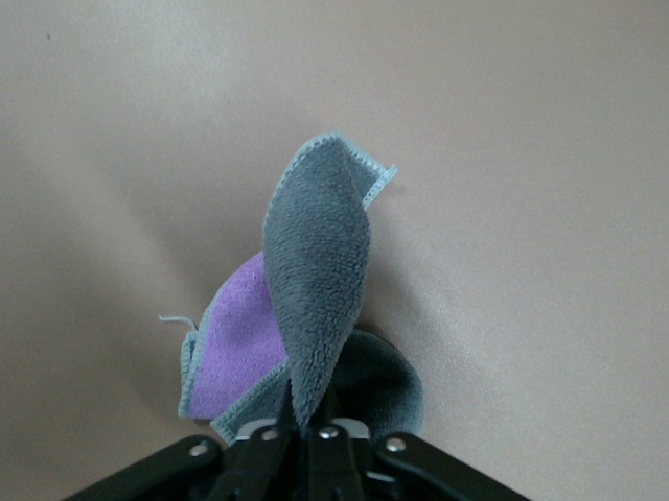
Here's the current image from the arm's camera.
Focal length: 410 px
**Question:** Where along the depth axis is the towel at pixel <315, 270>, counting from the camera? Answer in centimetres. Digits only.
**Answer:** 13.9

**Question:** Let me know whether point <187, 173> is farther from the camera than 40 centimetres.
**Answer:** nope

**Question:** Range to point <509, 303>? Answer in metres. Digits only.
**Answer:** 0.215

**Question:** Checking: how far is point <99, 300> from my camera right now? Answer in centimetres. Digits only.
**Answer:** 22.7

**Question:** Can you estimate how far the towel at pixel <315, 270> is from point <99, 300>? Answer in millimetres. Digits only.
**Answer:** 156

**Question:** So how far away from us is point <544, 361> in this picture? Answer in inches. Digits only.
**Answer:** 8.3

